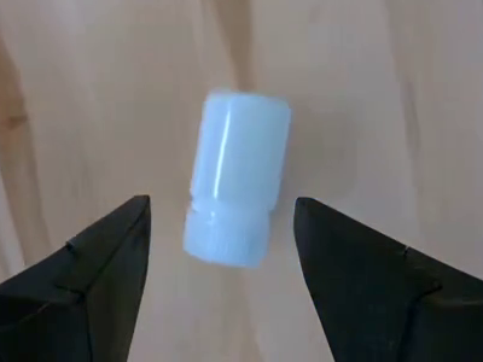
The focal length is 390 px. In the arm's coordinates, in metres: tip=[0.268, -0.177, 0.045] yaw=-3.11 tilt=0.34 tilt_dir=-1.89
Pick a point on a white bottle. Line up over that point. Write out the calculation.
White bottle: at (236, 179)
Going straight down, the gripper lands at: (220, 206)
Error right in the image: about 0.005 m
Error up in the image: about 0.009 m
Image right, in the arm's axes = (cos(yaw), sin(yaw)) = (cos(-3.11), sin(-3.11)) = (-1.000, -0.032)
Image up, in the arm's axes = (-sin(yaw), cos(yaw)) = (0.032, -1.000)
Move = error right * image right + error up * image up = 0.005 * (-1.000, -0.032) + 0.009 * (0.032, -1.000) = (-0.005, -0.009) m
New position = tip + move = (0.268, -0.177) + (-0.005, -0.009) = (0.263, -0.186) m
Length of the move = sqrt((-0.005)^2 + (-0.009)^2) = 0.010 m
Lined up already (within 0.02 m)? 0.010 < 0.02, so yes
